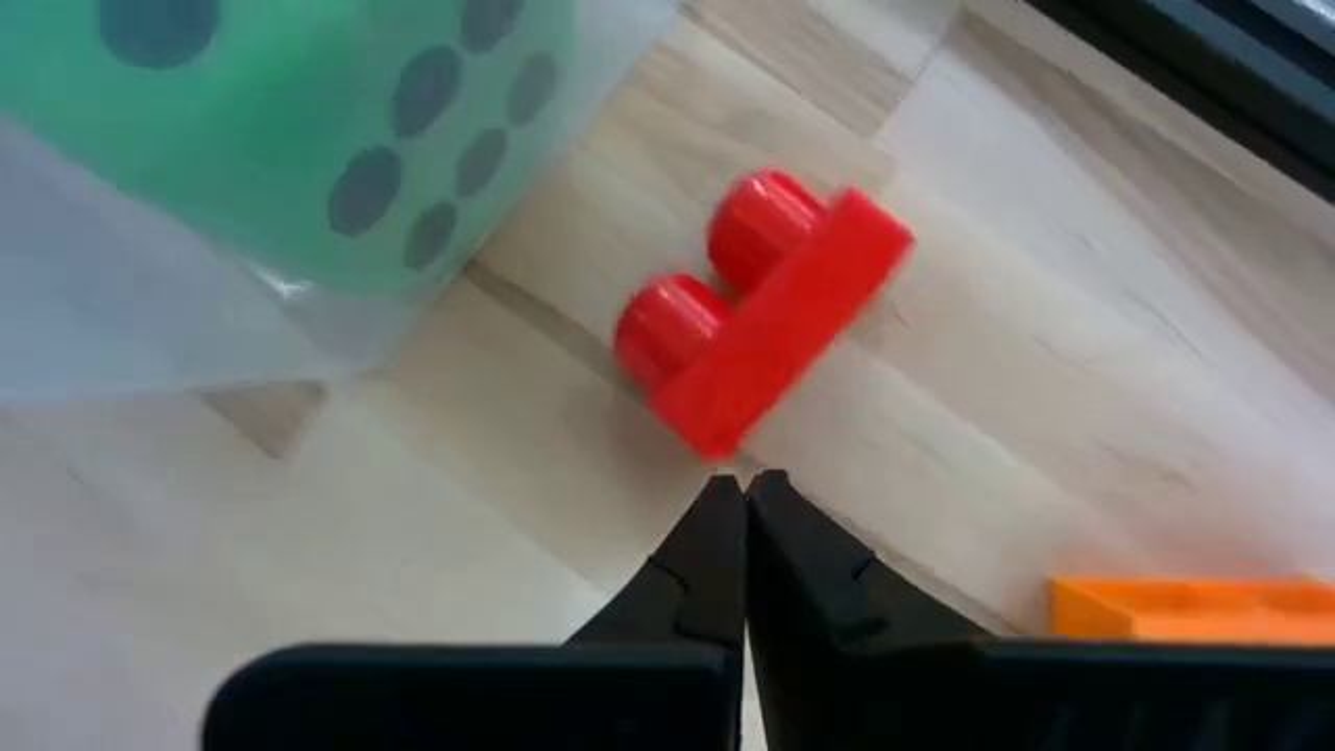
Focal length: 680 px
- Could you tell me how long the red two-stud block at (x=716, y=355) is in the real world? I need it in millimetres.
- 61 mm
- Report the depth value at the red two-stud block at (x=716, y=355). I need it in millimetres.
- 141 mm
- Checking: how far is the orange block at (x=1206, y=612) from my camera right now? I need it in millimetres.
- 141 mm
